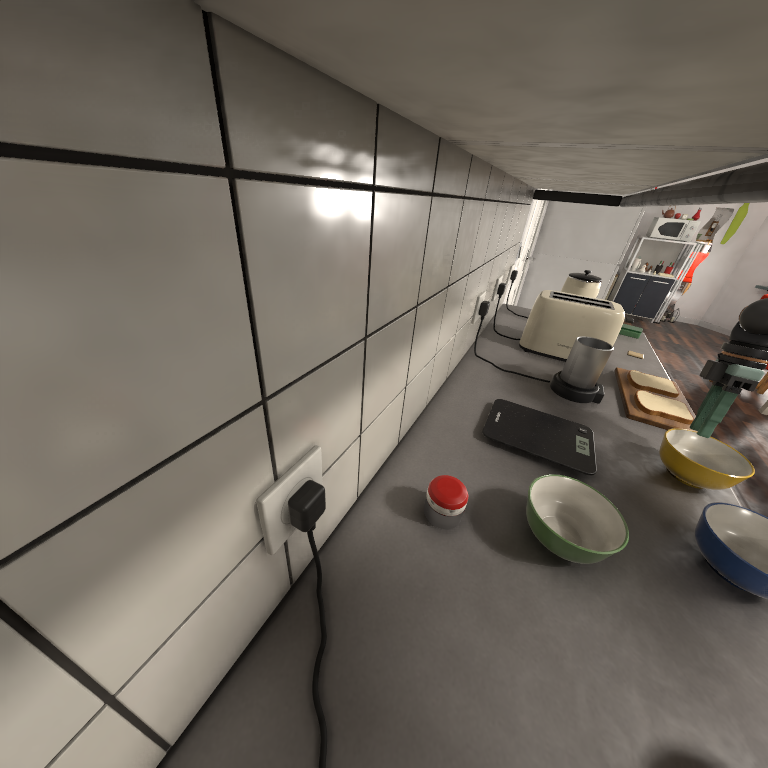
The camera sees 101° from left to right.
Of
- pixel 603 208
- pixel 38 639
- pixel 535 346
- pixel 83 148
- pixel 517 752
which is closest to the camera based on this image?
pixel 83 148

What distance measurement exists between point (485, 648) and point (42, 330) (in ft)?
1.560

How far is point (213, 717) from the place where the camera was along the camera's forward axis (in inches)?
11.70

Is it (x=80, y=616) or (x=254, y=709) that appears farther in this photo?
(x=254, y=709)

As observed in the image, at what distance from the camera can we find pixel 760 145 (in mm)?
280

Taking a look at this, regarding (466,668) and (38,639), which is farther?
(466,668)

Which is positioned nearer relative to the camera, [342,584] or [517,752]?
[517,752]

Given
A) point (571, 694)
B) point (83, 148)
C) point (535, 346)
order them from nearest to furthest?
1. point (83, 148)
2. point (571, 694)
3. point (535, 346)

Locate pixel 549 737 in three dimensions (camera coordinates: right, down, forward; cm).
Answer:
(16.1, 34.4, 30.4)

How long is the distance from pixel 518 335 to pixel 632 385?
1.384ft

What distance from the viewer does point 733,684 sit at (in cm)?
35.0

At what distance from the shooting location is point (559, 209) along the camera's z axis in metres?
2.280

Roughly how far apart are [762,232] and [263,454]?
258.47 inches

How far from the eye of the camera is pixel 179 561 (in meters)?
0.220

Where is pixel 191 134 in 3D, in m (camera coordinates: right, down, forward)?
(-0.090, -0.117, 0.146)

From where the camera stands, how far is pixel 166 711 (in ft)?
0.843

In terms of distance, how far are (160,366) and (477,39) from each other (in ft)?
0.721

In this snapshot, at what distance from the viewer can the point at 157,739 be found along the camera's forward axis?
0.859 ft

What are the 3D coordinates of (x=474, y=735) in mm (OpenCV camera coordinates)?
(87, 339, 301)

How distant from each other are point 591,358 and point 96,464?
0.917 meters

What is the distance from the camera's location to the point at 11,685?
151 mm

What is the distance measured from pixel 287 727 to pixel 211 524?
0.230 meters

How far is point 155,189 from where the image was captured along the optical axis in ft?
0.461
